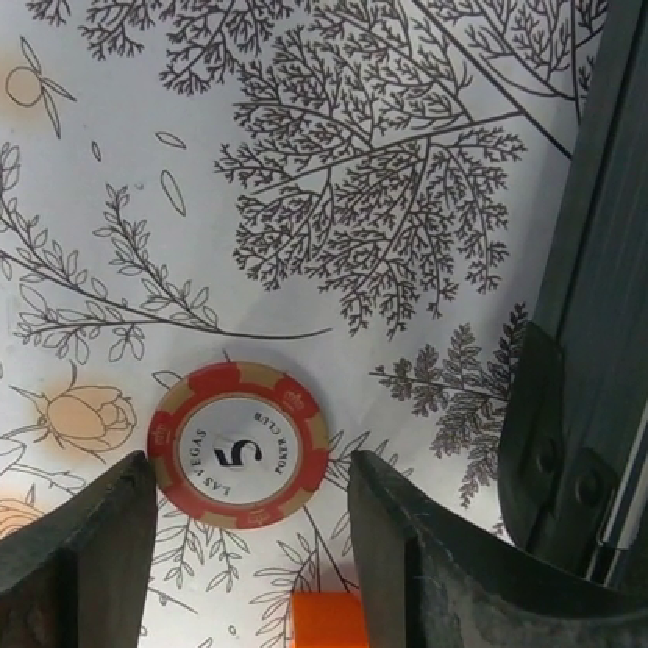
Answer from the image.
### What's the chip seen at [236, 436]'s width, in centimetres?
About 4 centimetres

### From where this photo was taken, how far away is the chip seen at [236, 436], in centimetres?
About 15 centimetres

